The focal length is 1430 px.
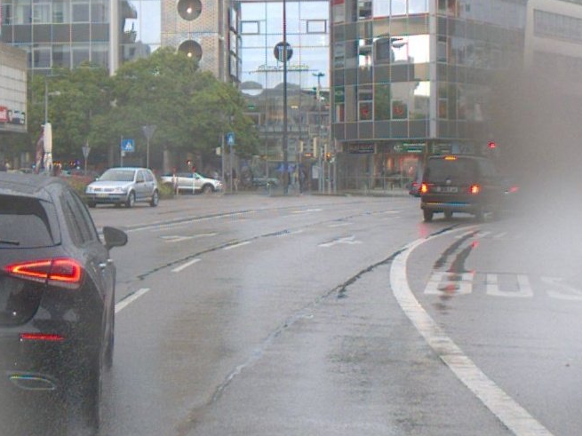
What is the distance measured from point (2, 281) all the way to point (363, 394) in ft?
11.3

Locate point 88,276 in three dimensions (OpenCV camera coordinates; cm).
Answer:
(-109, 30, 766)

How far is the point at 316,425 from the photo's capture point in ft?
28.7

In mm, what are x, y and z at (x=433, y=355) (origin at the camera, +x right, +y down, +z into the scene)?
(1217, 1130, 12543)

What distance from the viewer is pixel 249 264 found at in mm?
23319

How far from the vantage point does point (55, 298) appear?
7433mm

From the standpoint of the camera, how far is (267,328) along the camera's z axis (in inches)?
552

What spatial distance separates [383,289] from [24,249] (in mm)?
12008

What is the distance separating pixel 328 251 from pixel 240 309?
459 inches

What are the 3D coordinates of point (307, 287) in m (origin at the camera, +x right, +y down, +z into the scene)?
(0.21, 0.87, 18.99)

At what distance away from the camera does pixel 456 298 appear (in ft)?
57.9

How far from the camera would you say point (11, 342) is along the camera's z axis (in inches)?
288

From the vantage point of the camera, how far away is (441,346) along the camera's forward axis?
13089 mm

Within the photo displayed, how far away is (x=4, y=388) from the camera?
7.23 meters

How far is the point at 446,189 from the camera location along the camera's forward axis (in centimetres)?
4465
